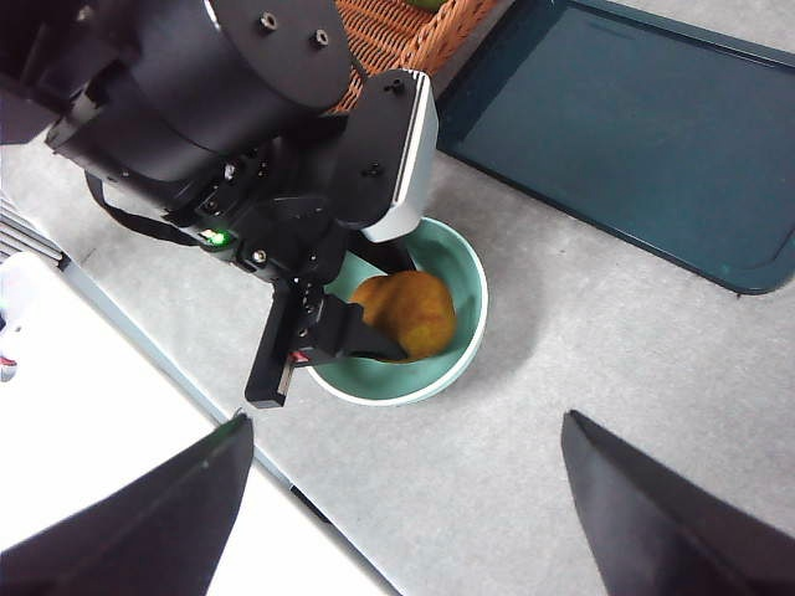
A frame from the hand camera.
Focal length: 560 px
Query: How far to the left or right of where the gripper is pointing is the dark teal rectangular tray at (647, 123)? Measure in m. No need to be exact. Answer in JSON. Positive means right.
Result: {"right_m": 0.16}
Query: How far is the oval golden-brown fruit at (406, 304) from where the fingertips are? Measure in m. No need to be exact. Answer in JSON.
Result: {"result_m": 0.20}
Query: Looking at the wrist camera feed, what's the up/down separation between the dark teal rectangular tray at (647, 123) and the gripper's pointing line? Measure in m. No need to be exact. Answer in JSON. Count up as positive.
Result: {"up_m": 0.04}
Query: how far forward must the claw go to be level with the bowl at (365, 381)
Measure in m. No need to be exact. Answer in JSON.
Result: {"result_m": 0.20}
